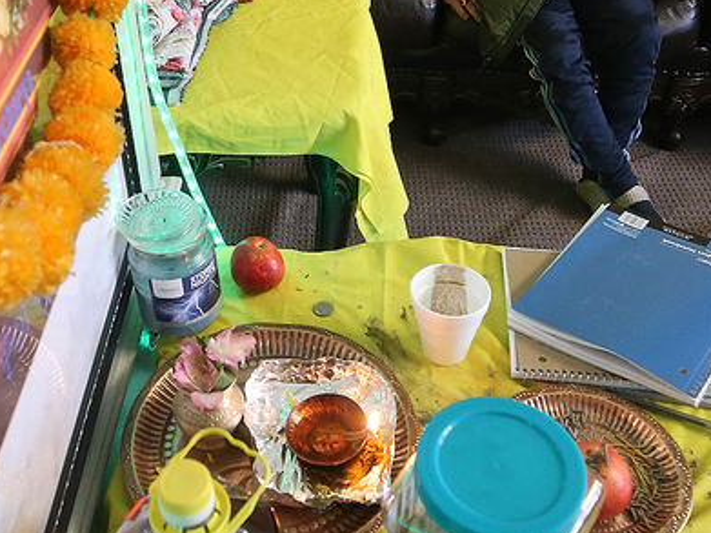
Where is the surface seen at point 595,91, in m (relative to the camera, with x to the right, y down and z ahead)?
(0.59, -0.44, 2.14)

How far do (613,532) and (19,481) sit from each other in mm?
495

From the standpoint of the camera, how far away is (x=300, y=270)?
1.00 metres

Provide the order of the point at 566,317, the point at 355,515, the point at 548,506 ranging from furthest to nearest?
the point at 566,317 > the point at 355,515 > the point at 548,506

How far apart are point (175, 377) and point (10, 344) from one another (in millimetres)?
220

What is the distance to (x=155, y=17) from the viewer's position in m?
1.25

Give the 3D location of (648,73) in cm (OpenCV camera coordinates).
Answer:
(73, -49, 215)

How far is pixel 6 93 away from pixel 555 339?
596 millimetres

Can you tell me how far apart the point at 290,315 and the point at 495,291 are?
232 millimetres

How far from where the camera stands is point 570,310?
0.94m

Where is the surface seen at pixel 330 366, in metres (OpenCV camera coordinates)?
(-0.03, 0.09, 0.87)

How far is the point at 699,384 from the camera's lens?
0.88 meters

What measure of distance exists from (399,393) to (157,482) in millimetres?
350

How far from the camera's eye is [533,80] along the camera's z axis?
7.36 feet

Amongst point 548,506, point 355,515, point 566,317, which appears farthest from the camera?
point 566,317

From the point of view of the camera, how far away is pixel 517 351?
922 millimetres

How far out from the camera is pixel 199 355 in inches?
33.4

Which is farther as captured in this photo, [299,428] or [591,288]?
[591,288]

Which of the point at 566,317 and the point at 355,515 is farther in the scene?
the point at 566,317

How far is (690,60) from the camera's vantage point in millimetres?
2271

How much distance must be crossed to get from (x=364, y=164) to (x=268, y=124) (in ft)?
0.51

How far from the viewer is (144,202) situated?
2.95 ft

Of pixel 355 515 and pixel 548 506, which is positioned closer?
pixel 548 506
